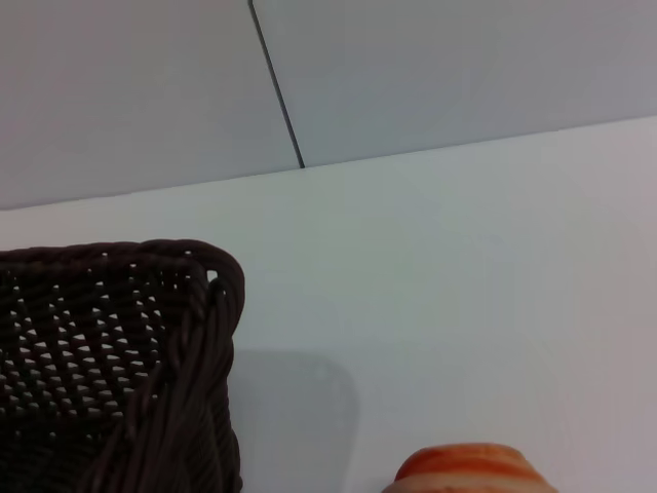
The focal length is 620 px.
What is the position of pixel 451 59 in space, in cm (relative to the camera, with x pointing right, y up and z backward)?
(8.5, 13.9, -45.9)

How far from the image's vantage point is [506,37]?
1.457 ft

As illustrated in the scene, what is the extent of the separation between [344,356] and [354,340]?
0.54 inches

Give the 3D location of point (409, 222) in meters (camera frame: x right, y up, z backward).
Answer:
(0.056, 0.019, -0.468)

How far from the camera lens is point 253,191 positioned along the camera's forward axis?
0.543 meters

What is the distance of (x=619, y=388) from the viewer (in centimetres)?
33.5

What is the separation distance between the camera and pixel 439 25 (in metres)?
0.443

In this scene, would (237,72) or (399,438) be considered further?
(237,72)

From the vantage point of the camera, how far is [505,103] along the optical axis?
479 mm

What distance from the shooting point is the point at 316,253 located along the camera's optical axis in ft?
1.537

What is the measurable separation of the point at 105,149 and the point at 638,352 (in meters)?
0.442

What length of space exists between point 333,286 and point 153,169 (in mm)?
223

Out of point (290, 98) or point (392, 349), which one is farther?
point (290, 98)

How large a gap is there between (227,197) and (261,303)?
0.138m

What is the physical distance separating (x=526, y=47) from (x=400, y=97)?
9.6 cm

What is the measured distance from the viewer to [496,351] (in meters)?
0.369

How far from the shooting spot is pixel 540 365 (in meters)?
0.356

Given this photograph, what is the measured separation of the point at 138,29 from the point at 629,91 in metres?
0.366

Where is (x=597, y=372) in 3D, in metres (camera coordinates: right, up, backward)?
(0.144, -0.068, -0.344)

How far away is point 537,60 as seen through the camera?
0.453 metres

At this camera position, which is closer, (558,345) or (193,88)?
(558,345)
